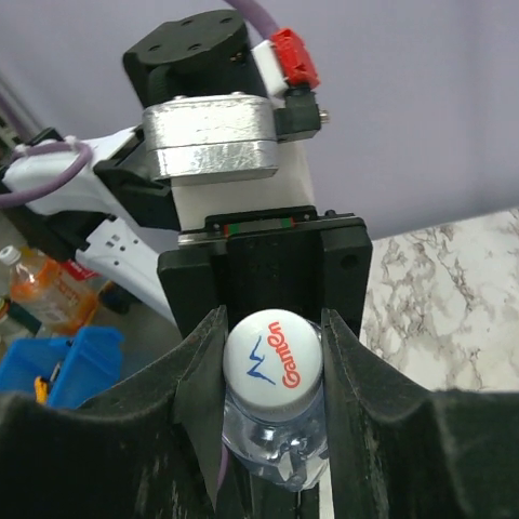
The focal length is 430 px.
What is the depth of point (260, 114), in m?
0.135
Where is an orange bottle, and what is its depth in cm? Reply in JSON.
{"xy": [63, 303], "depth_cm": 80.9}
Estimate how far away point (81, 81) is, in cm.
60.2
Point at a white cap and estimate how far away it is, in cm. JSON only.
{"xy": [273, 351], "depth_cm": 12.4}
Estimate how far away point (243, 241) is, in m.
0.177
